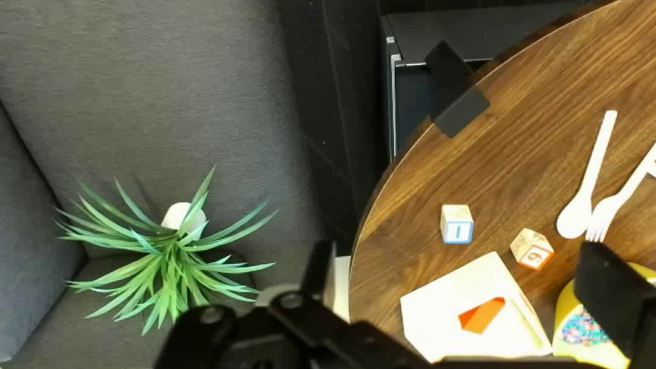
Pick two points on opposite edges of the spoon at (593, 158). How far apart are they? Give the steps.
Actual span ≈ 14.7 cm
Edge pixels: (567, 238), (609, 110)
Apparent span = √((609 - 567)² + (238 - 110)²) = 135 px
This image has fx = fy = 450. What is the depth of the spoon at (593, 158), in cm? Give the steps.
Depth = focal length × actual span / apparent span = 450 × 14.7 / 135 = 49.0 cm
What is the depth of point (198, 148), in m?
1.113
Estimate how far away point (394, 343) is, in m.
0.092
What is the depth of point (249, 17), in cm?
98.9
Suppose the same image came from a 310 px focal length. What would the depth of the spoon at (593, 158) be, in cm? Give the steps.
Depth = focal length × actual span / apparent span = 310 × 14.7 / 135 = 33.8 cm
